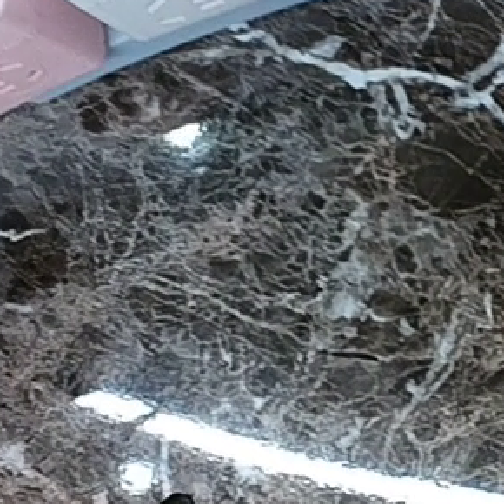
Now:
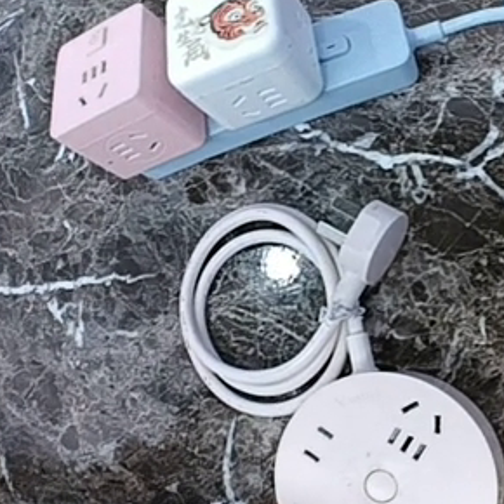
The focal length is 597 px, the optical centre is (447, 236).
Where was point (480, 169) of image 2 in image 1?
[487, 95]
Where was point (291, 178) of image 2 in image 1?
[222, 97]
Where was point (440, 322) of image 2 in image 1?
[433, 299]
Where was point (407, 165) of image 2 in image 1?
[386, 85]
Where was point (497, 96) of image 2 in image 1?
out of view
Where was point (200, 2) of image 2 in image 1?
out of view
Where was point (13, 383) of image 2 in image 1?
out of view
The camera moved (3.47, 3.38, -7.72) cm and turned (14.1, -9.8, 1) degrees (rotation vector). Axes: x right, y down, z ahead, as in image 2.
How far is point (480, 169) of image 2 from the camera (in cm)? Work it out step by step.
Match in image 1: (487, 95)
Lens distortion: small
Corrected for the turn = (487, 95) rotated by (-14.1, 9.8, -1) degrees = (589, 242)
Disparity in x = 589 - 480 = 109 px
Pixels from centre = 589 - 447 = 142 px
Depth = (focal length × move right - pixels from centre × move ahead) / disparity = (597 × 3.47 - 142 × (-7.72)) / 109 = (2071.59 - (-1096.24)) / 109 = 3167.83 / 109 = 29.1 cm
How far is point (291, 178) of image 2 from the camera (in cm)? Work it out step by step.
Match in image 1: (222, 97)
Lens distortion: too large to triangulate
Depth ≈ 30.9 cm
